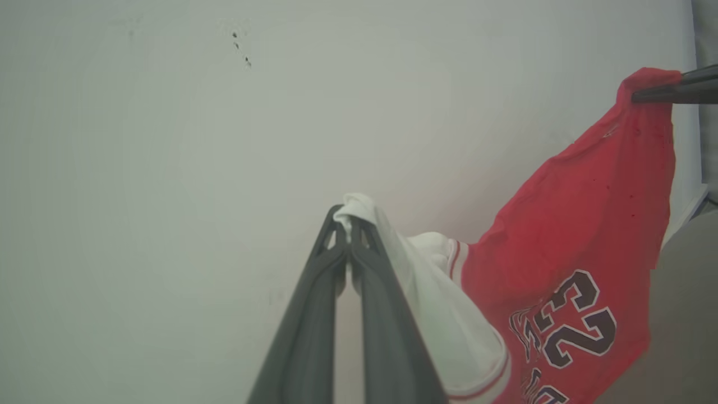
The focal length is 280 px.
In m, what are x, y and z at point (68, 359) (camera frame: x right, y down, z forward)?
(-0.301, 0.172, 0.262)

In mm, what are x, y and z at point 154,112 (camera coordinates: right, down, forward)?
(-231, -90, 303)

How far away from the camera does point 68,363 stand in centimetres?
26.2

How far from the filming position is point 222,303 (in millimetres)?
306

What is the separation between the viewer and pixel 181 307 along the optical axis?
28.9 cm

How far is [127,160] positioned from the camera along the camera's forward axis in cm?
29.7

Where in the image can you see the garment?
[583, 235]

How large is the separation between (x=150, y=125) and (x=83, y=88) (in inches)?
2.97

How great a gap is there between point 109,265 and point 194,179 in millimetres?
120

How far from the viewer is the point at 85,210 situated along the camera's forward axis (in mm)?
272

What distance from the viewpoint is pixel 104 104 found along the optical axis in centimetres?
28.6

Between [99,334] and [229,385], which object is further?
[229,385]

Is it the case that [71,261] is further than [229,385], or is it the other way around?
[229,385]

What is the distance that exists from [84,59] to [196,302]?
28.8 centimetres

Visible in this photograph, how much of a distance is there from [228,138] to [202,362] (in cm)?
26.0

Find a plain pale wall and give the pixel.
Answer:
(168, 140)

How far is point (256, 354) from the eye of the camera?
1.051 ft

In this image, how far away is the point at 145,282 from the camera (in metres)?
0.277
